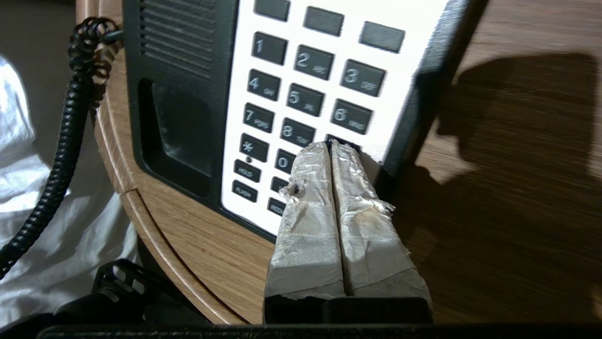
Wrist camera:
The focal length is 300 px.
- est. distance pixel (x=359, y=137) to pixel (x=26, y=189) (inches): 20.3
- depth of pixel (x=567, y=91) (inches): 4.5
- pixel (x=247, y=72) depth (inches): 5.0
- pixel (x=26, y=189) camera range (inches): 16.7
